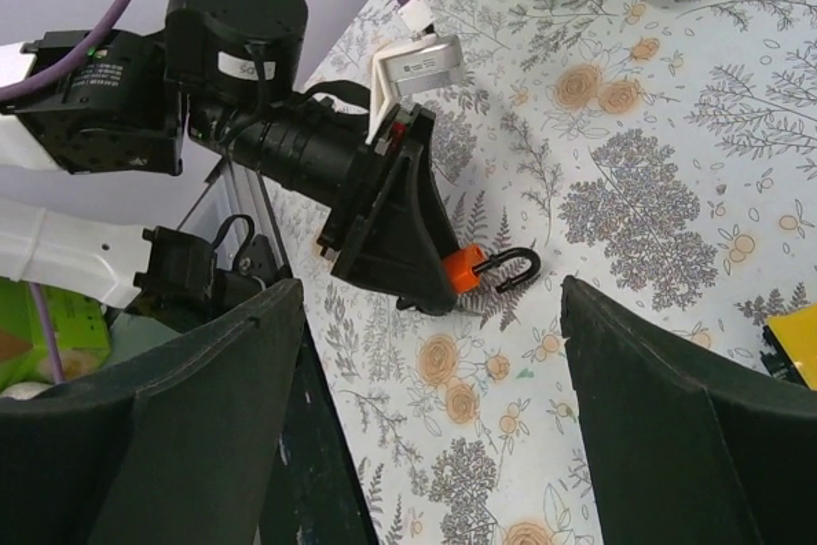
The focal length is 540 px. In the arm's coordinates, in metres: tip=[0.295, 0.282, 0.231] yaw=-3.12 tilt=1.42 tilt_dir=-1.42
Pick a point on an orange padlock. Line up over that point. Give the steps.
Orange padlock: pixel (464, 271)
Spot straight below the gripper: (686, 402)
Gap right in the image ≈ -0.111 m
Gap up in the image ≈ 0.090 m
Image right, in the arm's axes = (cos(yaw), sin(yaw)) = (cos(-3.12), sin(-3.12)) = (-1.000, -0.022)
Image up, in the arm's axes = (-sin(yaw), cos(yaw)) = (0.022, -1.000)
Move = gap right × image right + gap up × image up = -0.111 × (-1.000, -0.022) + 0.090 × (0.022, -1.000) = (0.113, -0.088) m
Target = tip + move = (0.295, 0.282) + (0.113, -0.088) = (0.408, 0.194) m
Distance to move = √(0.113² + (-0.088)²) = 0.143 m
Lined up before the move (within 0.02 m)? 0.143 ≥ 0.02, so no
